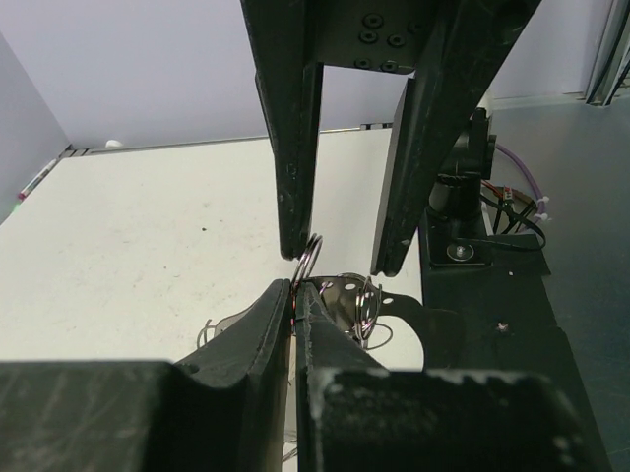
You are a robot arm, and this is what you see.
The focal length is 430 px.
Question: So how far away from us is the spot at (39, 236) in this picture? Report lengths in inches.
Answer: 26.9

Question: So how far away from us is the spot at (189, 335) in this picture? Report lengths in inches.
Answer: 19.2

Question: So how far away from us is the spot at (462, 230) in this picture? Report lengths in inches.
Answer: 20.7

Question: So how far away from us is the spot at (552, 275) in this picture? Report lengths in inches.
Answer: 18.3

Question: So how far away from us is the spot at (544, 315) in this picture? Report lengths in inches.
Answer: 16.9

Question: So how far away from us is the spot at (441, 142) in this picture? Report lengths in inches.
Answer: 4.7

